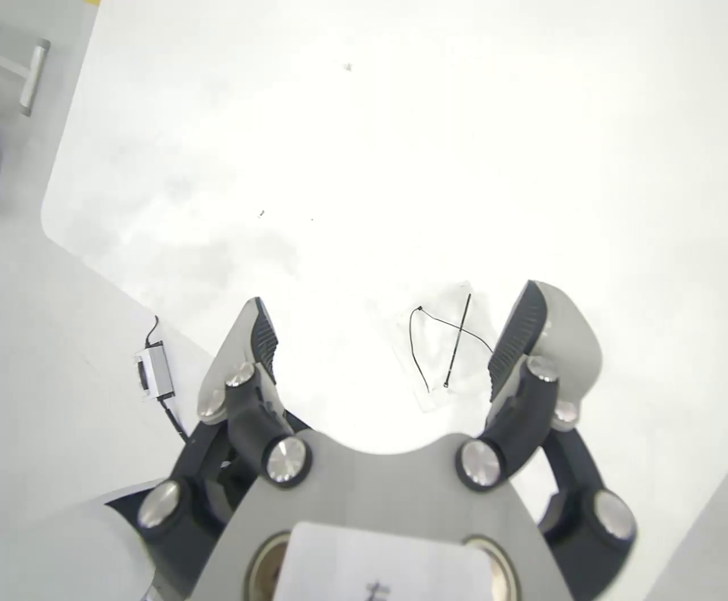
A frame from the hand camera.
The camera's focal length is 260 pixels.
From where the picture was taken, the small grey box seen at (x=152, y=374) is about 1.256m away.
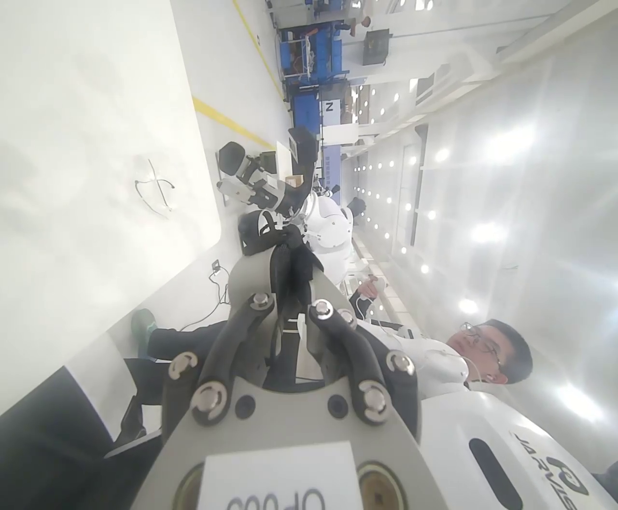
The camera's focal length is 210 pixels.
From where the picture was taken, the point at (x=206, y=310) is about 1.828m away.
